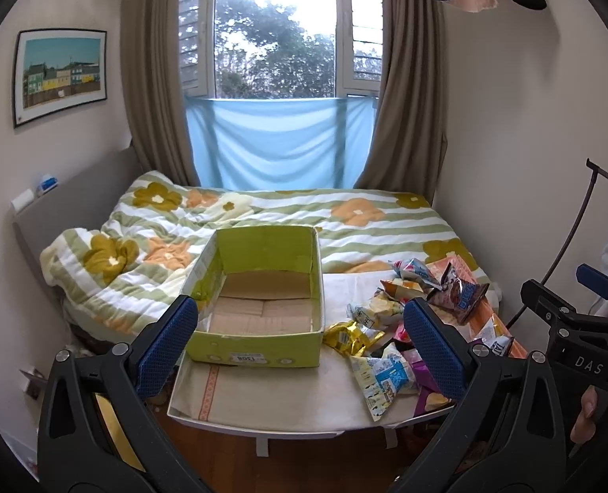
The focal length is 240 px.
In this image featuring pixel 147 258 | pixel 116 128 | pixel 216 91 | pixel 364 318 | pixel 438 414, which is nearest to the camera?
pixel 438 414

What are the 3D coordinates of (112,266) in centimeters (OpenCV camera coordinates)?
(-82.8, 10.2, 81.7)

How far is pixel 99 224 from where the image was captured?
994mm

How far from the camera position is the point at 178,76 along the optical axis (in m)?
1.261

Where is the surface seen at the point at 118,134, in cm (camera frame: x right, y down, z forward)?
(-130.5, -76.4, 120.1)

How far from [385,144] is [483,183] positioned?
74.3 centimetres

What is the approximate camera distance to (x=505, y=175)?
832mm

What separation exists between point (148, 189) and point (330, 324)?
4.617 ft

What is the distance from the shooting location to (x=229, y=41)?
4.247 ft

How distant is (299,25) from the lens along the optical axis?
1231mm

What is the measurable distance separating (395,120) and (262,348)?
5.256 ft

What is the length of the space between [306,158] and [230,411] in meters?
1.606

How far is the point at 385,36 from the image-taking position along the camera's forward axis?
106.1cm

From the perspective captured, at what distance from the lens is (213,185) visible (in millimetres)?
1709

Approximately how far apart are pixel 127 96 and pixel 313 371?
2.068 m

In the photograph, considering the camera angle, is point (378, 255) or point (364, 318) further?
point (378, 255)

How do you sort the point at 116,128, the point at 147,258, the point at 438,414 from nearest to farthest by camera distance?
the point at 438,414 < the point at 147,258 < the point at 116,128

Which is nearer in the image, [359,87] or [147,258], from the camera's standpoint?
[147,258]

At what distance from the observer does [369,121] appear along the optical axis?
155.3cm

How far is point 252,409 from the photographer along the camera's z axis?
363 millimetres

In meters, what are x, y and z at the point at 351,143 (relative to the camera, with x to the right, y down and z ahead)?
(0.345, -0.742, 1.621)

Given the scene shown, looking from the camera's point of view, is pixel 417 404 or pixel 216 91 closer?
pixel 417 404

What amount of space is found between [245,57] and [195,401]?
1.993 m
